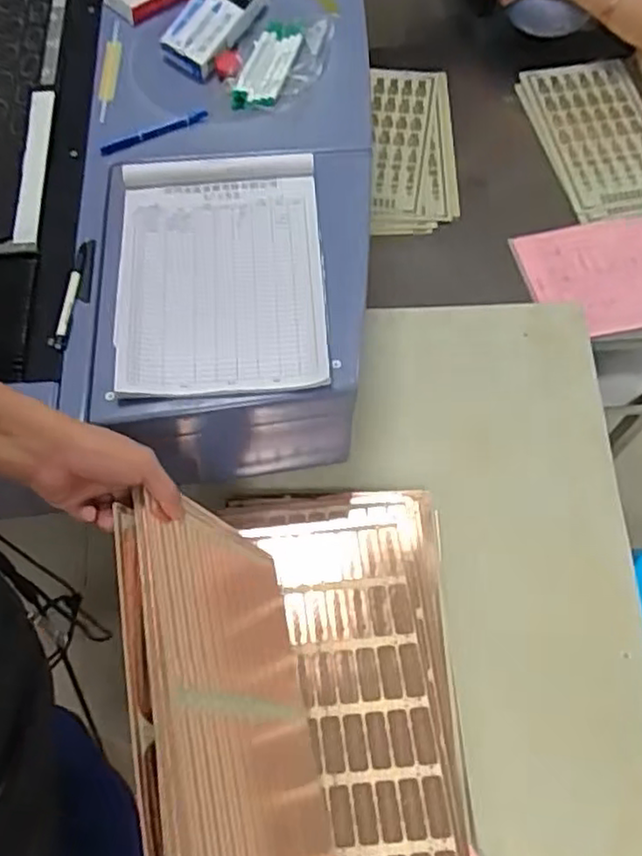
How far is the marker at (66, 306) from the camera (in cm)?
72.2
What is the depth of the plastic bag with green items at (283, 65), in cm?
88.6
